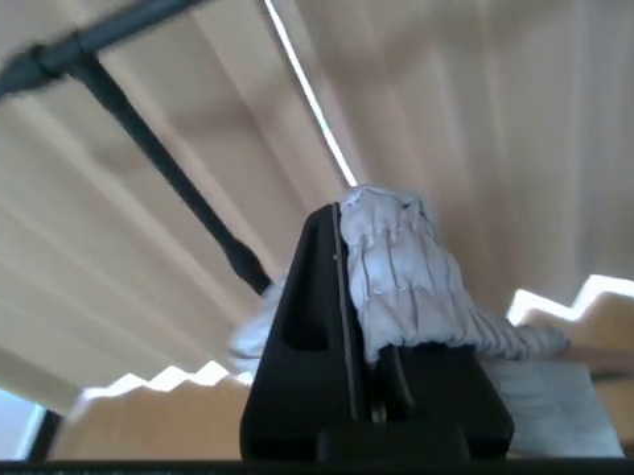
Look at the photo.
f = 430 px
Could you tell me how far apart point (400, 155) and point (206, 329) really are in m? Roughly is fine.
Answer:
approx. 0.76 metres
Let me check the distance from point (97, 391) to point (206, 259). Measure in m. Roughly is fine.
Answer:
approx. 0.96 metres
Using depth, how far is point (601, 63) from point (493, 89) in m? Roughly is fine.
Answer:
approx. 0.15 metres
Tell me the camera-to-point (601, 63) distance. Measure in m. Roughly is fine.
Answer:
approx. 0.64 metres
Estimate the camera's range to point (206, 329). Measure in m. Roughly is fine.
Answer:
approx. 1.21 metres
